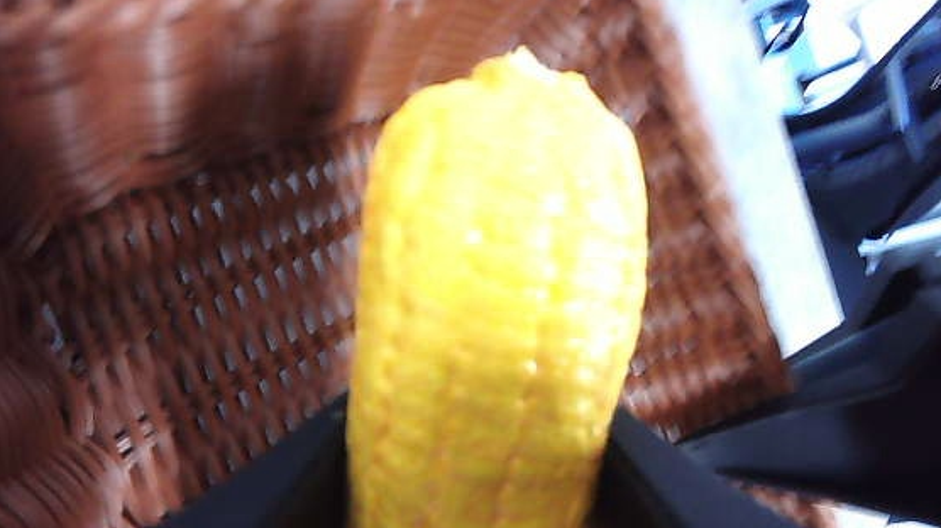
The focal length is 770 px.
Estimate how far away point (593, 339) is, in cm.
11.4
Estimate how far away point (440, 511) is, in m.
0.118
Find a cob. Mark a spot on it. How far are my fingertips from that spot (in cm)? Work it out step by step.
Where the fingertips would meet: at (467, 413), depth ~ 13.3 cm
Cob: at (489, 361), depth ~ 11.1 cm
Forward = object depth - fingertip depth = 11.1 - 13.3 = -2.2 cm
Right of the fingertips ~ 0.3 cm
Down from the fingertips ~ -1.2 cm
Straight-line distance = sqrt(forward**2 + right**2 + down**2) = sqrt((-2.2)**2 + 0.3**2 + (-1.2)**2) = 2.5 cm
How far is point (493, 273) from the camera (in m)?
0.109
